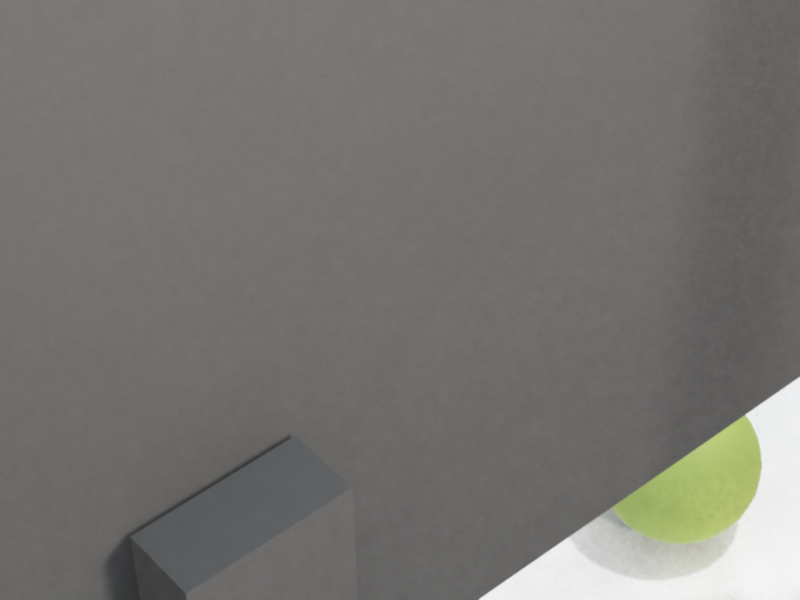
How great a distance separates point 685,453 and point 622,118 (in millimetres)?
181

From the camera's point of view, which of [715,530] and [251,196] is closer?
[251,196]

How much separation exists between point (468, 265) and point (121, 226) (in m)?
0.133

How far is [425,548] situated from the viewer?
2.142 ft

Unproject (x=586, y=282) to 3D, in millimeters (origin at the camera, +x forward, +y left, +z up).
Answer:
(632, -57, 5)

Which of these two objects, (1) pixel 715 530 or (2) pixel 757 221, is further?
(1) pixel 715 530

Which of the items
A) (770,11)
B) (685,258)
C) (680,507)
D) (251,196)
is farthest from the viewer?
(680,507)

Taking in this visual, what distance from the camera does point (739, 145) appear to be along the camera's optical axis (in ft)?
2.128

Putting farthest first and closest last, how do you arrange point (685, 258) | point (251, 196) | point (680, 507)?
point (680, 507), point (685, 258), point (251, 196)

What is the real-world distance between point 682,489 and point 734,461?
0.083 feet

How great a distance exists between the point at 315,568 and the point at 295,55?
0.496 ft

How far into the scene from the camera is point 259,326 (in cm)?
53.6

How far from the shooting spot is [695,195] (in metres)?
0.647

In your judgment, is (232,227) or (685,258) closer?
(232,227)

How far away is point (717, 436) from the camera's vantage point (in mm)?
864

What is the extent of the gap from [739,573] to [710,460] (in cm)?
6.1

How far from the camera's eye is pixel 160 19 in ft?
1.492

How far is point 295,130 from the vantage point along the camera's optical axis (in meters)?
0.505

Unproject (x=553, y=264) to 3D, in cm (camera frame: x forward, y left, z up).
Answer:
(61.4, -4.5, 1.0)

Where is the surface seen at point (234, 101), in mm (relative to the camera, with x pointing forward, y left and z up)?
(485, 39, 46)

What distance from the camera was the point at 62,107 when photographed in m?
0.449

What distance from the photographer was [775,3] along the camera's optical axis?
618 mm

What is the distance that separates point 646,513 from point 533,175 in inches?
12.58
